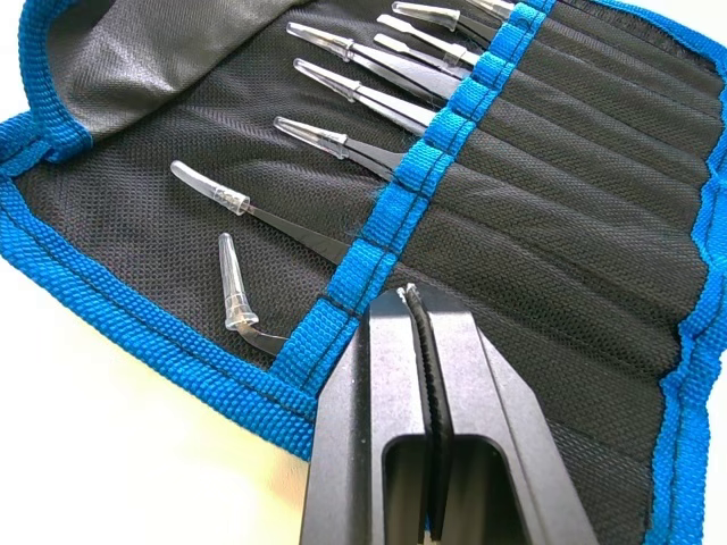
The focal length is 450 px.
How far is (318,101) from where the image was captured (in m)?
0.14

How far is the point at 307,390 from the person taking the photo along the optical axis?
9.3 cm

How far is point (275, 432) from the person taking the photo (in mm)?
87

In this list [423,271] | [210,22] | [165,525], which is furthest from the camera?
[210,22]

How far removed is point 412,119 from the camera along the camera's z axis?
0.436ft

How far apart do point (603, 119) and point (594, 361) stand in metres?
0.09

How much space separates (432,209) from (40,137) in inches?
3.99

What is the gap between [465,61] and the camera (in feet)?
0.51

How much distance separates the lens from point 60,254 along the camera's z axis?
4.03 inches

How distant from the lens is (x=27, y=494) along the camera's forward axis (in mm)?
88

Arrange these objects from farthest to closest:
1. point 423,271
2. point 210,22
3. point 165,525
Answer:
point 210,22
point 423,271
point 165,525

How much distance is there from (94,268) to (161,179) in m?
0.03

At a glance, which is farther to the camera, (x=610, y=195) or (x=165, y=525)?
(x=610, y=195)

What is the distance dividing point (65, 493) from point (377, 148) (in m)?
0.11

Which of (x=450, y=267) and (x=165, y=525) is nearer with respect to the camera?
(x=165, y=525)

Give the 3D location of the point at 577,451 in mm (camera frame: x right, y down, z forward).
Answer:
(46, 39, 93)

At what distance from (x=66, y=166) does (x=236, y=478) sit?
9.1 cm

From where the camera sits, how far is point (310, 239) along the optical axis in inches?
4.45

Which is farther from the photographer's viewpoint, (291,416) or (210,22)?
(210,22)

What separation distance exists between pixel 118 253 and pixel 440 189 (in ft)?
0.27

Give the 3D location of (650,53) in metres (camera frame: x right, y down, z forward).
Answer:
(0.116, -0.087, 0.175)

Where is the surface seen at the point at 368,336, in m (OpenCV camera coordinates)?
(0.001, 0.011, 0.074)

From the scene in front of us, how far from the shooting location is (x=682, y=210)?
0.434ft
